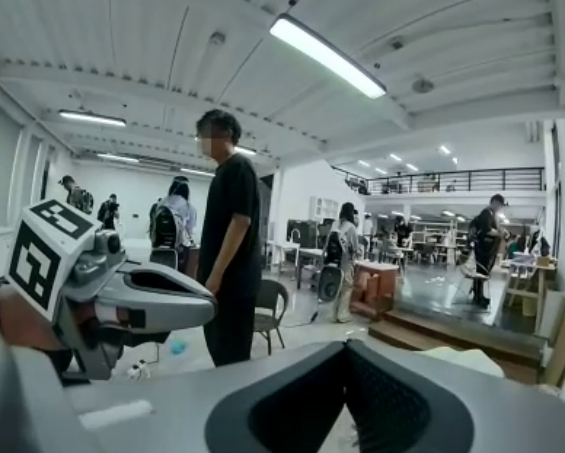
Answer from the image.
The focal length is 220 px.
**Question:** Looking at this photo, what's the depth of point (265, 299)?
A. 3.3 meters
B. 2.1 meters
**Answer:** B

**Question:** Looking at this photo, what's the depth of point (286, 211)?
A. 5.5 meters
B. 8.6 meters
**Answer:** A

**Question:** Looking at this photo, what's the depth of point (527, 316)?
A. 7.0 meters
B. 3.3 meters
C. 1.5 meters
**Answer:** C

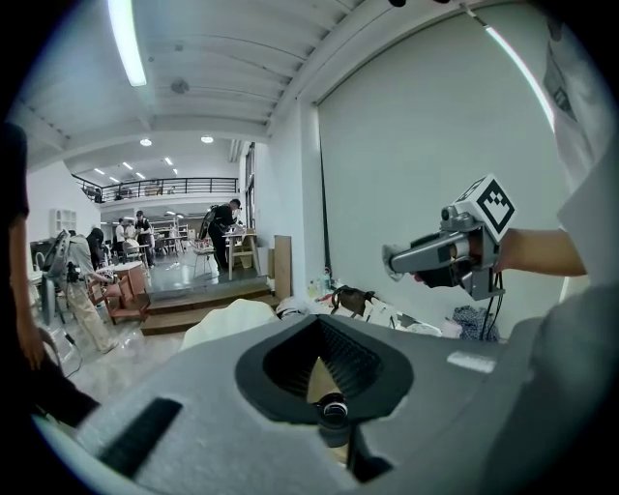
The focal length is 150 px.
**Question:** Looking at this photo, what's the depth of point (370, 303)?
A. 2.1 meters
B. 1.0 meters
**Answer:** B

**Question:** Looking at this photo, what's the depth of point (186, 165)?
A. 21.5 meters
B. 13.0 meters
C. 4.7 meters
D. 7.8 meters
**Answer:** C

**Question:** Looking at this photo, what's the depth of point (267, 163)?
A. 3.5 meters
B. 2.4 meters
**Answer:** B

